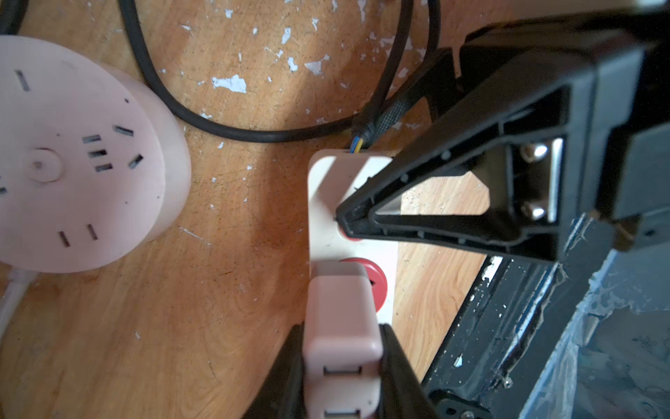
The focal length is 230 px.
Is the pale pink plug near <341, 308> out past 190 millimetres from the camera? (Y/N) N
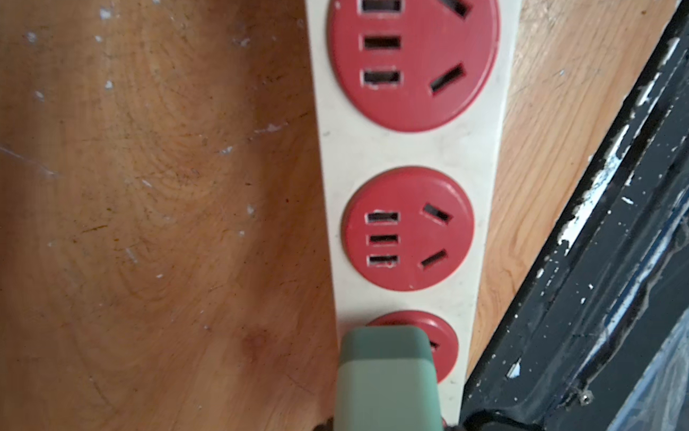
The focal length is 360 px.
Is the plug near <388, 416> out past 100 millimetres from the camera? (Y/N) N
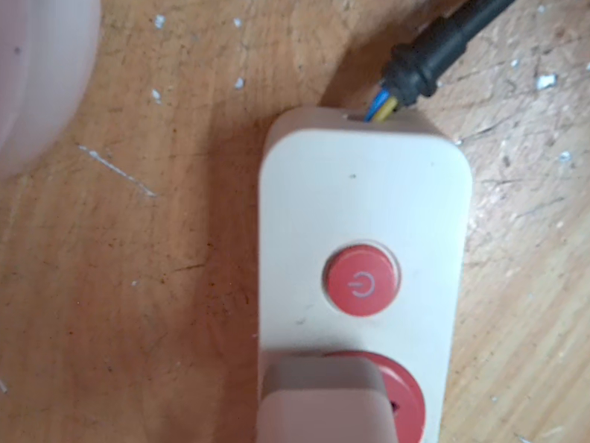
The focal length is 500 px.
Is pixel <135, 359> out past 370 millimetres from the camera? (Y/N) N
